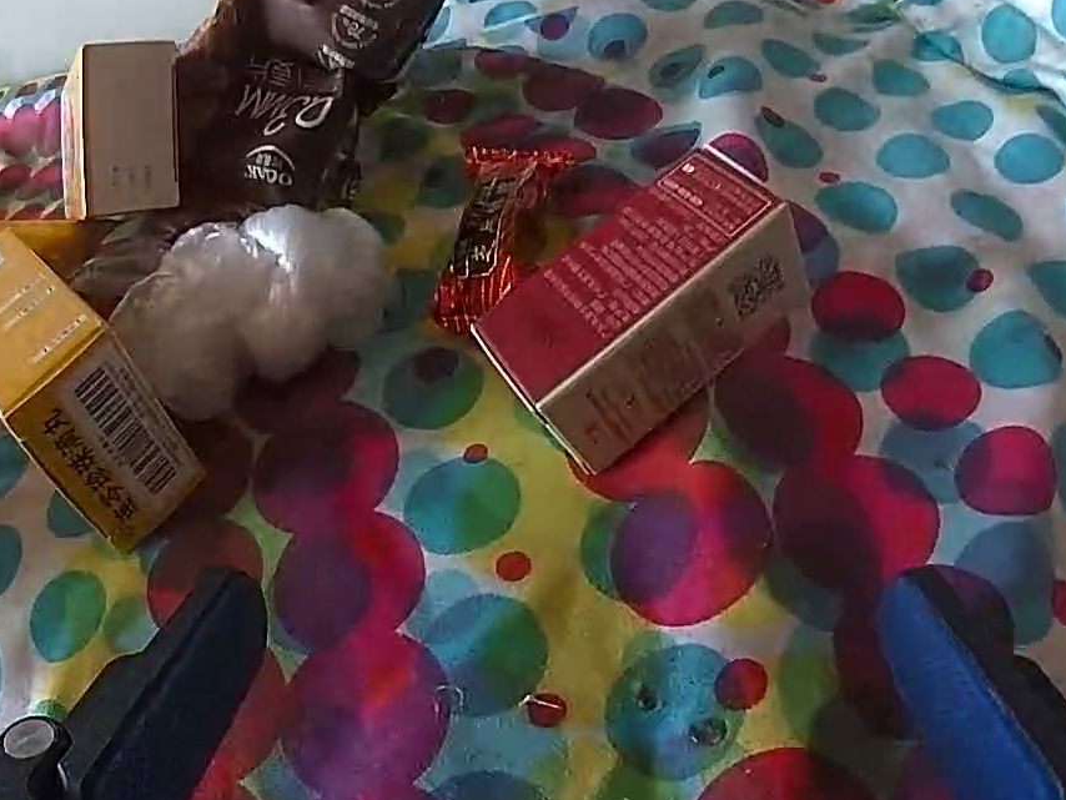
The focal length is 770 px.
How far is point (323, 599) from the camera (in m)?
0.143
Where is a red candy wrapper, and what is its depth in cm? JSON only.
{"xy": [494, 235], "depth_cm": 18.6}
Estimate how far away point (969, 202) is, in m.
0.198
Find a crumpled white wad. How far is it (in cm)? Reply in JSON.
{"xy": [264, 297], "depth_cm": 16.9}
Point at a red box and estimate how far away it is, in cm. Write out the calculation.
Location: (650, 310)
Edges: (527, 408), (780, 198)
Size in pixels = √((780 − 527)² + (408 − 198)²) = 329 px
Actual size ≈ 6.2 cm
Distance = focal length × actual size / size in pixels = 770 × 6.2 / 329 = 14.5 cm
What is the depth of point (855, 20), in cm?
28.7
